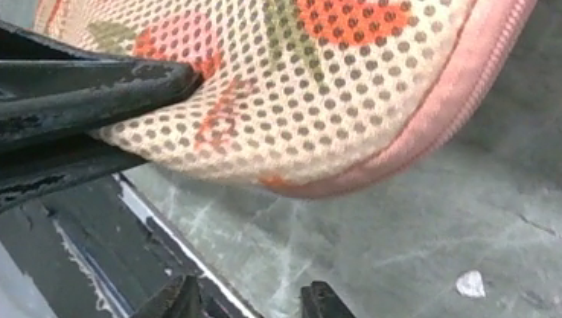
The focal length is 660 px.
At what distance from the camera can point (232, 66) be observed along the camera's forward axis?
0.14 metres

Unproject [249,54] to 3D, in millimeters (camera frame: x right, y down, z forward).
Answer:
(-7, -22, 141)

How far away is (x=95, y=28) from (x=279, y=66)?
8.2 centimetres

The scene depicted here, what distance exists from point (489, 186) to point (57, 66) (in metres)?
0.14

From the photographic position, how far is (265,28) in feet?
0.46

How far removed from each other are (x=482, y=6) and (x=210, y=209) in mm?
226

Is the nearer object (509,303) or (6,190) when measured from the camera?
(6,190)

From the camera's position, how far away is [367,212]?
25.2 cm

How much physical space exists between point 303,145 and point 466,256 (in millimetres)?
117

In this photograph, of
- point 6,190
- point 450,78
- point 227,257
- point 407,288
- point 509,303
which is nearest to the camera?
point 450,78

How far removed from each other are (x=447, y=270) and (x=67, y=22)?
151 mm

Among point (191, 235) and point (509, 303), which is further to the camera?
point (191, 235)

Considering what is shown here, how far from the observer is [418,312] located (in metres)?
0.23

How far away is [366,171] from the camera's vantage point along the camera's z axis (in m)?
0.12

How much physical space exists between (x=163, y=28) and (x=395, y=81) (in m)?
0.07

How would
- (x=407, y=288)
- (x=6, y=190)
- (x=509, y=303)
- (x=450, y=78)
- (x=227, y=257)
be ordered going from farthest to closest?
(x=227, y=257) > (x=407, y=288) > (x=509, y=303) > (x=6, y=190) > (x=450, y=78)

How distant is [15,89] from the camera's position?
0.493ft

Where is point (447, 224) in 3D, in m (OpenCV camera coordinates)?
(0.057, 0.023, 0.227)

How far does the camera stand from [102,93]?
0.14 meters

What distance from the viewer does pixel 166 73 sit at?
14.6 centimetres

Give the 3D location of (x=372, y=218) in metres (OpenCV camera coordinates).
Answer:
(0.035, 0.023, 0.250)

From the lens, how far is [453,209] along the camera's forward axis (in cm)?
22.6

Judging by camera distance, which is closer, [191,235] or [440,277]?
[440,277]
